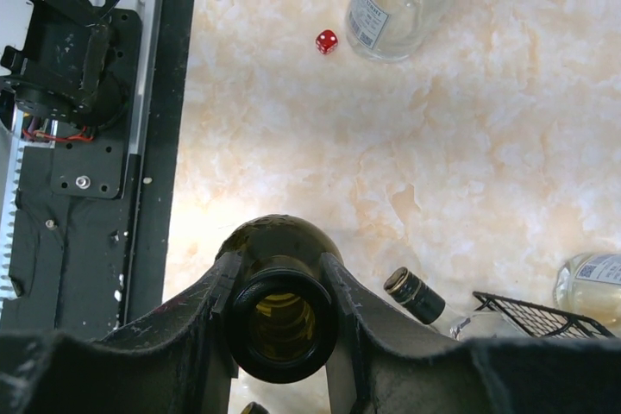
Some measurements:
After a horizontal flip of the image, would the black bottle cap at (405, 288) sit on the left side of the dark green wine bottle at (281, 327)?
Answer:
yes
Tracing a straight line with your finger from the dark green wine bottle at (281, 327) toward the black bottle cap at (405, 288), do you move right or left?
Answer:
right
